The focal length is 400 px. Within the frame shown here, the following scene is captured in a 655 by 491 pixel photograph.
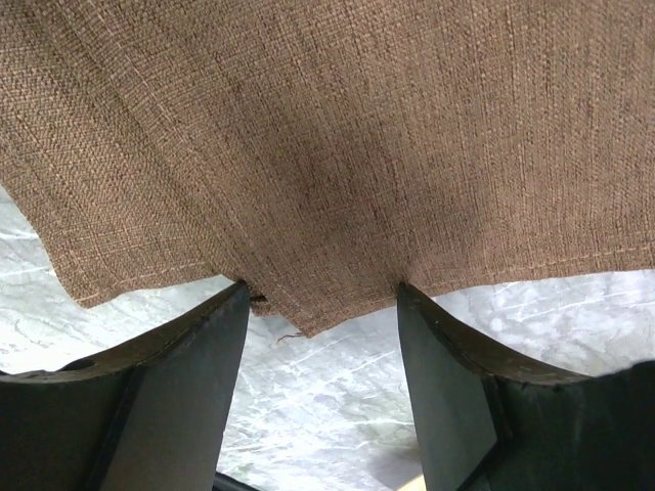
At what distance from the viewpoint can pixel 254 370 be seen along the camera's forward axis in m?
0.19

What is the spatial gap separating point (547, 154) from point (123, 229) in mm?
132

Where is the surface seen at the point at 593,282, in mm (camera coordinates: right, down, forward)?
(104, 16, 162)

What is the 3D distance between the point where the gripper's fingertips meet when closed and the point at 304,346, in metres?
0.04

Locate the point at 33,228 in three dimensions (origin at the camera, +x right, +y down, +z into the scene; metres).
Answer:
(-0.098, -0.005, 0.129)

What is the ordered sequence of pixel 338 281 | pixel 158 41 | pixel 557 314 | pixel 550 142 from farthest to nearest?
pixel 557 314 → pixel 338 281 → pixel 550 142 → pixel 158 41

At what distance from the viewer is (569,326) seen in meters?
0.18

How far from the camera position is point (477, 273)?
14.4 centimetres

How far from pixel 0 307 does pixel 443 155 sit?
0.555ft

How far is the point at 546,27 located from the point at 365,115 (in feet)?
0.16

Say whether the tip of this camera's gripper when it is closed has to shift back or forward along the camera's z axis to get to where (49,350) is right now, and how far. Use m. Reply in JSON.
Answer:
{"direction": "forward", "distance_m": 0.019}

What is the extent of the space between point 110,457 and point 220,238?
76mm

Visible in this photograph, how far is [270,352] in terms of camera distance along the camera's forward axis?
0.18 meters

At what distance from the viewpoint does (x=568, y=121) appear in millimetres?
112

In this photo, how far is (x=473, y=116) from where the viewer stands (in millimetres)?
110

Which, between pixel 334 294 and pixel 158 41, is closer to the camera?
pixel 158 41

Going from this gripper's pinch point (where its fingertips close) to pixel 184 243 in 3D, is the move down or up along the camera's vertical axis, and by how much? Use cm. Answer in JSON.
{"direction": "up", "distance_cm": 1.8}

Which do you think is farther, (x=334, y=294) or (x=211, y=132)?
(x=334, y=294)

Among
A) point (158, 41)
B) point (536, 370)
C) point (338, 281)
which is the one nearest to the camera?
point (536, 370)

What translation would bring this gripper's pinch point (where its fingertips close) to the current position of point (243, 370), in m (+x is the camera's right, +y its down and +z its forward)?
(-0.037, 0.040, 0.036)

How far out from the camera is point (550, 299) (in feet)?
0.55

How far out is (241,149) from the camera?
0.367ft

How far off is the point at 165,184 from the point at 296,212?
39 mm

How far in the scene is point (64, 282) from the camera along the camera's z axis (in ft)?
0.43

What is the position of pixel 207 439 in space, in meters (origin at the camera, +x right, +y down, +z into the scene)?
(-0.033, 0.051, 0.104)

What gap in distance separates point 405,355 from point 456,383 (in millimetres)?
57

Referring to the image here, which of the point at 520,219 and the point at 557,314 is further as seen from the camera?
the point at 557,314
